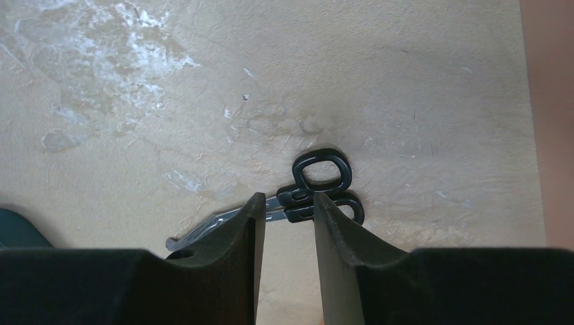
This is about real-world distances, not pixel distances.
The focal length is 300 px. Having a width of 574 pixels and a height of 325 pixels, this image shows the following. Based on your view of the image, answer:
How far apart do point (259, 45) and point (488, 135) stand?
0.416 feet

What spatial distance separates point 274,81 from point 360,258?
10.4 centimetres

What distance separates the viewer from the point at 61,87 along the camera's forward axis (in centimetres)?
15.6

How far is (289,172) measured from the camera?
176 millimetres

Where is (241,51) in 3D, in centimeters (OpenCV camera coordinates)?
(-2.4, -5.5, 14.0)

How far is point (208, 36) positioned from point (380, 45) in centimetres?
8.0

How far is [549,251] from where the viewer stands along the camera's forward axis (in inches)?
1.35

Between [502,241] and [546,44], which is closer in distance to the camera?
[546,44]

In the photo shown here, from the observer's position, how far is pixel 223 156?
173mm

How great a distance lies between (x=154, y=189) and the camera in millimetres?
191

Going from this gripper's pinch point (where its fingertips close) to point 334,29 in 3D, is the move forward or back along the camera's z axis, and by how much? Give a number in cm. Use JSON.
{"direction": "back", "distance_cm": 1.8}

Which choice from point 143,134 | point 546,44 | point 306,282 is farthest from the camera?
point 306,282

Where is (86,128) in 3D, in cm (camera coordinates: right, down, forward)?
(-12.0, -2.2, 16.9)

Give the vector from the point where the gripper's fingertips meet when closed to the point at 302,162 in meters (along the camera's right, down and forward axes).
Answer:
(0.007, -0.018, 0.017)

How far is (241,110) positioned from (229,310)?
0.111 m

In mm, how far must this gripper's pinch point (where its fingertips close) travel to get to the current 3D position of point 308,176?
31

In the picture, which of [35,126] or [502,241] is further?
[502,241]

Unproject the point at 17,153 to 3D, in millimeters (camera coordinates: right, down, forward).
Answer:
(-173, -9, 182)

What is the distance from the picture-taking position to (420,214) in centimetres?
18.6

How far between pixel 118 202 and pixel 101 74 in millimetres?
90

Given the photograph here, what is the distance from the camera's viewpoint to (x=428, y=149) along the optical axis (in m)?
0.161

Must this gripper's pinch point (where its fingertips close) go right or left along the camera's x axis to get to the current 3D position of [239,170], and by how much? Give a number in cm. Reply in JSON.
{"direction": "left", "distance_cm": 3.0}

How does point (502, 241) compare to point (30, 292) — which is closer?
point (30, 292)

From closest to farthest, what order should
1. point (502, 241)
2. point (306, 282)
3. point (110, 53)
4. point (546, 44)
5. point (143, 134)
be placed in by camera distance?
point (546, 44) < point (110, 53) < point (143, 134) < point (502, 241) < point (306, 282)

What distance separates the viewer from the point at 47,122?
0.553 feet

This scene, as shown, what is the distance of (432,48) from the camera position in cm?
13.3

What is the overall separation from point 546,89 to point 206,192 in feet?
0.617
